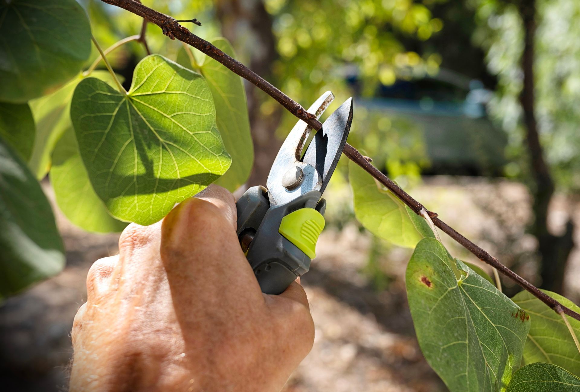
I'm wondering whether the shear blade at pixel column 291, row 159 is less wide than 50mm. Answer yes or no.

Yes.

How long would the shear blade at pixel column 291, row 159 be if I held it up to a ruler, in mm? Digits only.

64

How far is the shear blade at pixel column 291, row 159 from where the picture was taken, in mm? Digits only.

321

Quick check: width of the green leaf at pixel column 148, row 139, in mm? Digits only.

71

